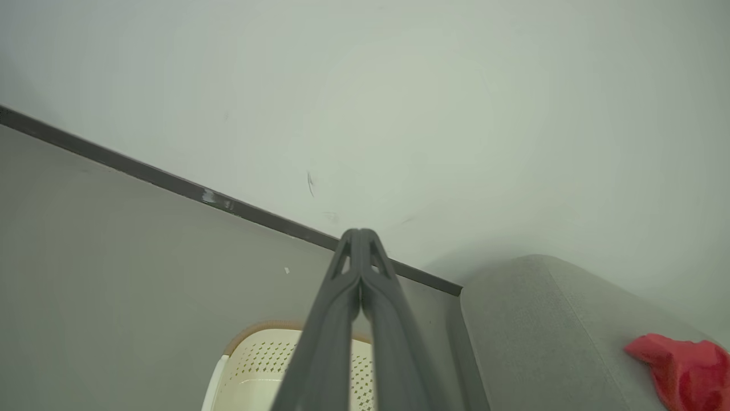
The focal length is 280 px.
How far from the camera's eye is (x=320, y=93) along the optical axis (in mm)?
478

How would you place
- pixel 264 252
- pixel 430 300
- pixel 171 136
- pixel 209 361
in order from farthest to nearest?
pixel 430 300, pixel 264 252, pixel 171 136, pixel 209 361

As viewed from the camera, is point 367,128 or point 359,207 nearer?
point 367,128

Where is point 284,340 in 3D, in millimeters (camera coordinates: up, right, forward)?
(-179, -122, 402)

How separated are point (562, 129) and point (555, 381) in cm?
44.3

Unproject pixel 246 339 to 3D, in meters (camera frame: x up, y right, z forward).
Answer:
(-0.155, -0.155, 0.351)

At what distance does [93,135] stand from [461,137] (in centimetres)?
73.0

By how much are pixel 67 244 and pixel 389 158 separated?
58.1 centimetres

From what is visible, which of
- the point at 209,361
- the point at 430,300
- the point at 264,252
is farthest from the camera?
the point at 430,300

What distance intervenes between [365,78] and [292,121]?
155mm

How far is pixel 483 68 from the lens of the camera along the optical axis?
1.469 ft

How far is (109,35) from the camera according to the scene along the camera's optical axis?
0.41m

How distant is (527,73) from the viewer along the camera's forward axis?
0.45m

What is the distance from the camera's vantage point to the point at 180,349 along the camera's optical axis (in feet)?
1.37

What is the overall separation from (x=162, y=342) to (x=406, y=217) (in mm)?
522

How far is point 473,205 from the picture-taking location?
64.3cm

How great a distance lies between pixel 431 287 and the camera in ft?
2.83

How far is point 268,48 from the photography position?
43.2 centimetres

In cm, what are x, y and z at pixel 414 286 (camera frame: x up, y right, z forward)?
(-20.4, 14.1, 82.7)

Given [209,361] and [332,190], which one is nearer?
[209,361]

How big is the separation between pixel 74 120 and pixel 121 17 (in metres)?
0.25

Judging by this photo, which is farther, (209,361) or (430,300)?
(430,300)

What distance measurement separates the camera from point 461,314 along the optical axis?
0.67 metres
